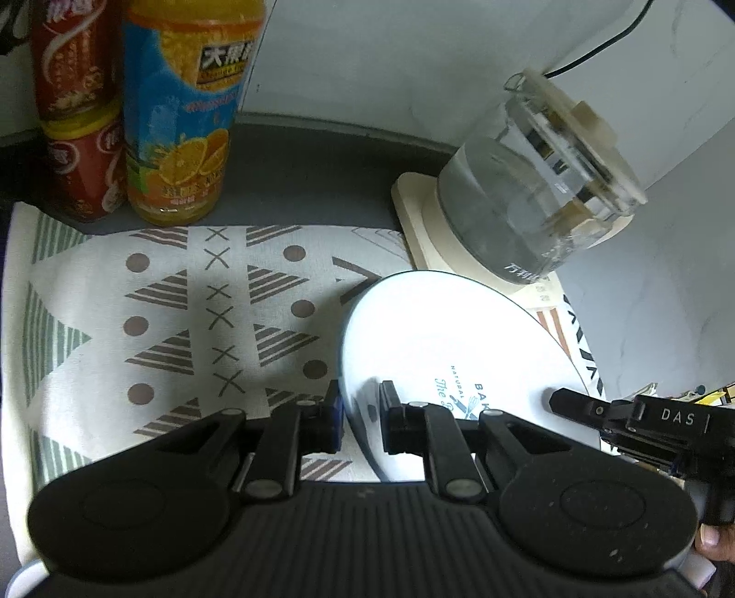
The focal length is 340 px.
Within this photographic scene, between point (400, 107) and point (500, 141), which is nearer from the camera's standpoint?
point (500, 141)

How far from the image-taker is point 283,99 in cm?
26.1

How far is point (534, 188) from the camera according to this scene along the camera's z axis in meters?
0.223

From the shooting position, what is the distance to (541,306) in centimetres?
36.3

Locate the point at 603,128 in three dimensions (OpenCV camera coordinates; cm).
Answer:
(19.6, -14.6, 19.9)

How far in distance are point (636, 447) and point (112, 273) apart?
374mm

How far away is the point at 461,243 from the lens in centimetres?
28.9

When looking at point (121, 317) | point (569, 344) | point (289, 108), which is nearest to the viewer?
point (121, 317)

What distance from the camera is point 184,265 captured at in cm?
22.6

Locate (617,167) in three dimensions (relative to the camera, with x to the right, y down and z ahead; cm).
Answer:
(18.9, -10.4, 18.7)

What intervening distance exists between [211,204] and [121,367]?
0.465 ft

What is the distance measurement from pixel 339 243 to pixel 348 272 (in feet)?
0.091

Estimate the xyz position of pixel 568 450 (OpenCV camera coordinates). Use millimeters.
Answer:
(53, 37, 72)

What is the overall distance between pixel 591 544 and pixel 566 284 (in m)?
1.112

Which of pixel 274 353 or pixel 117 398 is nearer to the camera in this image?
pixel 117 398

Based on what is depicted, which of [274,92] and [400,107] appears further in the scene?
[400,107]

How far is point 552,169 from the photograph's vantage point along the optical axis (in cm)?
20.5

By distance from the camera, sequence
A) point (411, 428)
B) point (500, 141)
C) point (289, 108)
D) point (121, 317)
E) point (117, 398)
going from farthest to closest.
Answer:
point (289, 108) > point (500, 141) > point (121, 317) > point (117, 398) > point (411, 428)

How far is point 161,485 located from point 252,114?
0.301 meters

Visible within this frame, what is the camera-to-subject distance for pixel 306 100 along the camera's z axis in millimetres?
269

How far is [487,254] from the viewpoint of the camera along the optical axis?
0.911 feet

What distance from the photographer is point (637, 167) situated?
539 millimetres

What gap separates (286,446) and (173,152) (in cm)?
18.6
